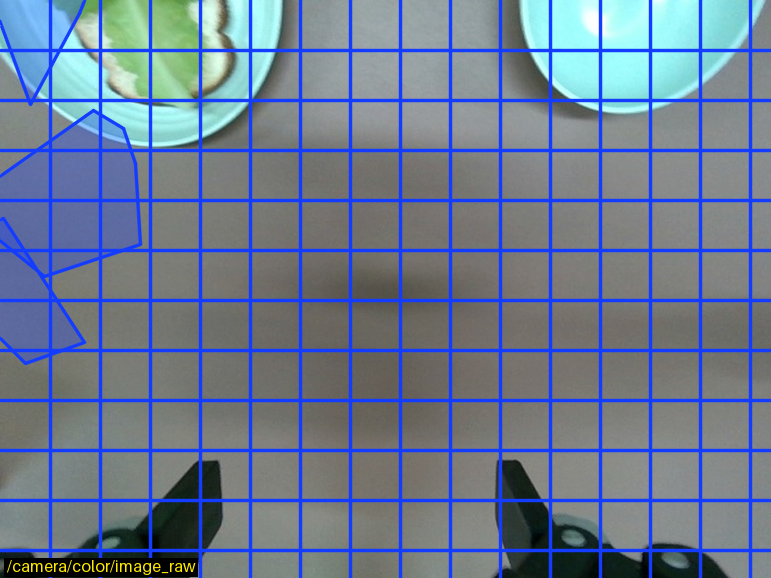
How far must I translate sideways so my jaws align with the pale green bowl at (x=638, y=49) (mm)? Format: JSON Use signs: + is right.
{"right_mm": 175}
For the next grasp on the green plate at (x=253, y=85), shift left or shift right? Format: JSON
{"estimate": "left"}
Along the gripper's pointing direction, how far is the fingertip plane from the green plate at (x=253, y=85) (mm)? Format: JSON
{"estimate_mm": 168}
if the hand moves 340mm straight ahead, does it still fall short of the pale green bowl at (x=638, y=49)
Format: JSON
{"estimate": false}
